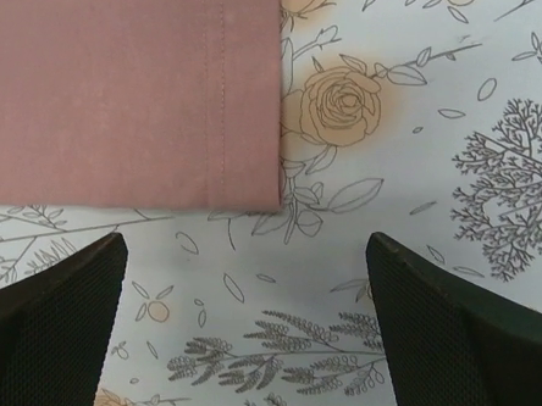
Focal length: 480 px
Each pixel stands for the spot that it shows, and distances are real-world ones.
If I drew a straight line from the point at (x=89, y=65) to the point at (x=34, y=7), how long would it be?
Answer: approx. 3.0 cm
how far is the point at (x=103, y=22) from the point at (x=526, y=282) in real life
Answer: approx. 17.0 cm
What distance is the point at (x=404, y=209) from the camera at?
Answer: approx. 16.2 cm
